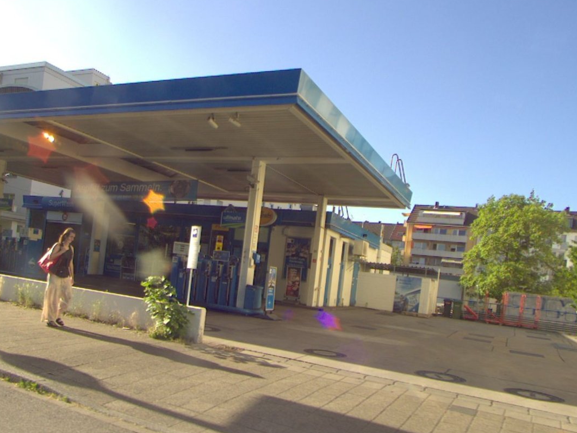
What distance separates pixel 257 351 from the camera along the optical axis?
30.8 feet

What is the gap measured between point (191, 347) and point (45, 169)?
17642 mm

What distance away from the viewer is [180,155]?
57.1 ft

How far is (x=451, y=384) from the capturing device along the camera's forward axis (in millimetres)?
8507

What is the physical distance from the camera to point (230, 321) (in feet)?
44.5

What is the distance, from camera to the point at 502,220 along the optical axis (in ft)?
153

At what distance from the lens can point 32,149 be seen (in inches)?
733

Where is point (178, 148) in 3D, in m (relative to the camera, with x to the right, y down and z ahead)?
(-3.37, -1.99, 16.28)

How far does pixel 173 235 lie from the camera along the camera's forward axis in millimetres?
27856

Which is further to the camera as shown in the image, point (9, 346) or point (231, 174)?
point (231, 174)

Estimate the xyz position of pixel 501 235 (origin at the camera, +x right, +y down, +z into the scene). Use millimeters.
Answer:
(16291, 1560, 44383)

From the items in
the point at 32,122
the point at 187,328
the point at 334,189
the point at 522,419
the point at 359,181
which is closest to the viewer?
the point at 522,419

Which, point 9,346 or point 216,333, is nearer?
point 9,346

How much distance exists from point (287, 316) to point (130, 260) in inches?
472

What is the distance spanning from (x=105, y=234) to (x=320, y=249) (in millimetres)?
11944

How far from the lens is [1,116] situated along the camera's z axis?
14.4 metres

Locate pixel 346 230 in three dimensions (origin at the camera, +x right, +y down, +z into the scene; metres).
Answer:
(2.52, 0.64, 24.65)

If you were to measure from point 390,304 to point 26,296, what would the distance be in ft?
63.7

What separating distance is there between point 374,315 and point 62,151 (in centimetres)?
1366

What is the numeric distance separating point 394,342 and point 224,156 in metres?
7.52

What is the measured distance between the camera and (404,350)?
475 inches

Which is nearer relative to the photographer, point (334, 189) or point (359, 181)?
point (359, 181)

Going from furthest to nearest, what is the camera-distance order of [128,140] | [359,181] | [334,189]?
1. [334,189]
2. [359,181]
3. [128,140]
